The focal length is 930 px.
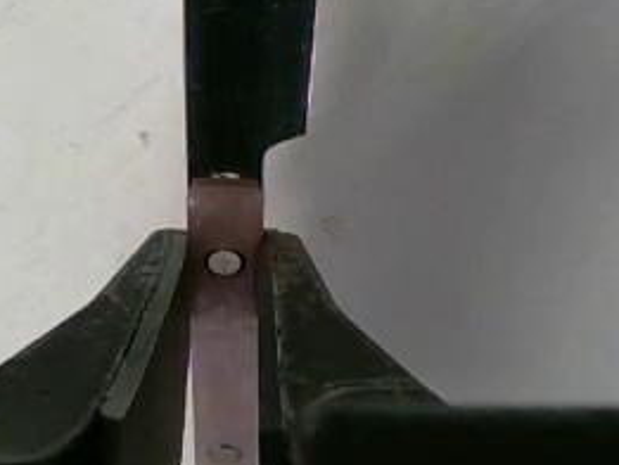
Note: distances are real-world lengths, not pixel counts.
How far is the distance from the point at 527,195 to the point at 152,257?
0.313ft

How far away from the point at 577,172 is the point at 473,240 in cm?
2.6

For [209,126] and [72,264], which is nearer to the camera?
[209,126]

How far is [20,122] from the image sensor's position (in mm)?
202

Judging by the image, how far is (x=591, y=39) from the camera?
7.11 inches

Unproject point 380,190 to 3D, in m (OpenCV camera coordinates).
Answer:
(0.015, -0.009, 0.200)

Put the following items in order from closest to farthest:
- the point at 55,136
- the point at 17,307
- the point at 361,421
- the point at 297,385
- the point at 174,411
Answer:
the point at 361,421, the point at 297,385, the point at 174,411, the point at 55,136, the point at 17,307

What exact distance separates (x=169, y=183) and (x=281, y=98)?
0.261 feet

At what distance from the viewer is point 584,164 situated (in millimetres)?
192

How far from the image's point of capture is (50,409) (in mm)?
80

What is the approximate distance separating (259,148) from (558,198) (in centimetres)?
8.4

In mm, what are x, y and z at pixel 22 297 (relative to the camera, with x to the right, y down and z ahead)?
(-69, 16, 223)

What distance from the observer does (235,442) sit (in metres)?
0.16

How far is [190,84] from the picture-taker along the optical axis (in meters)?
0.13

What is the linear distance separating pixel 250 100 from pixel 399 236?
0.265 ft

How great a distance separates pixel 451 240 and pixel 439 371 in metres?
0.03

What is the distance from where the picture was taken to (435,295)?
0.21m

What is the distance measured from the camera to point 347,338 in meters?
0.10

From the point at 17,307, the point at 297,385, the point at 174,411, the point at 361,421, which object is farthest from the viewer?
the point at 17,307

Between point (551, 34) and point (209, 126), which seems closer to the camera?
point (209, 126)

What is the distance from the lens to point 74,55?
0.637ft

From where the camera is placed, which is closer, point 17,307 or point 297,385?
point 297,385

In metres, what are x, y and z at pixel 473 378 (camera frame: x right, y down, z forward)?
(0.037, 0.033, 0.218)
